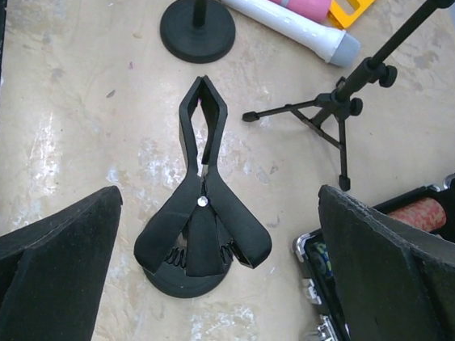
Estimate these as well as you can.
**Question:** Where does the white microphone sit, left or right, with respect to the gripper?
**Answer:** right

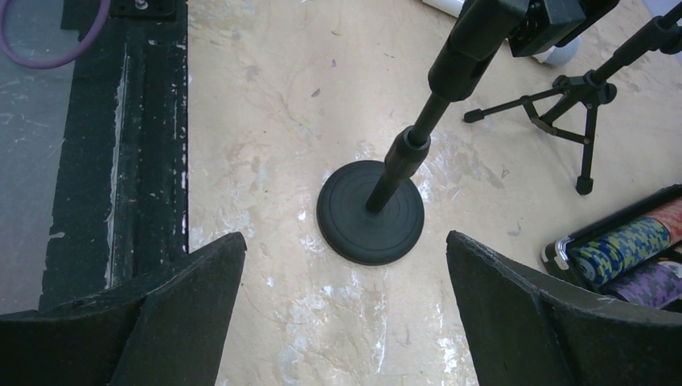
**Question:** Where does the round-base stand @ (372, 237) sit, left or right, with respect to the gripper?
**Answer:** right

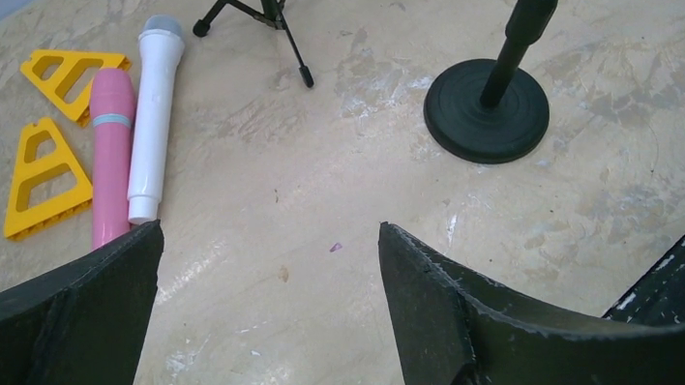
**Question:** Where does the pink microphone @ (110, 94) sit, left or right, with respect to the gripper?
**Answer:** left

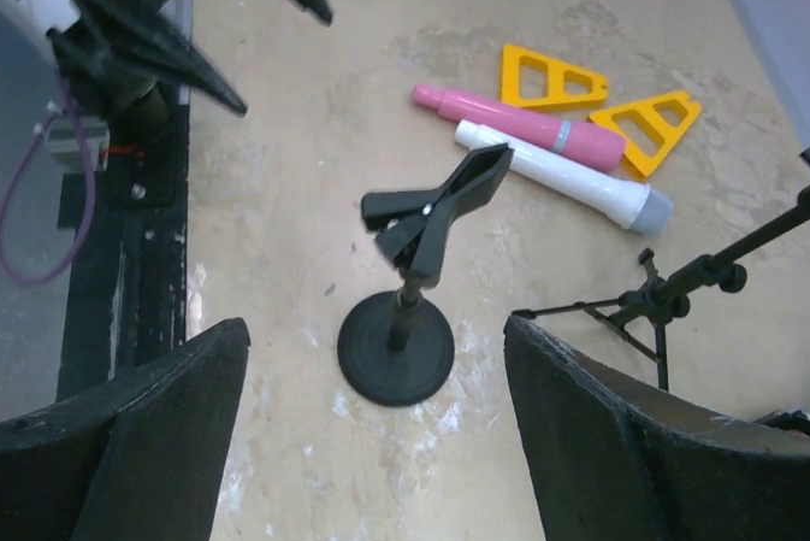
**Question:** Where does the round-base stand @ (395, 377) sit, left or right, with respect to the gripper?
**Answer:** right

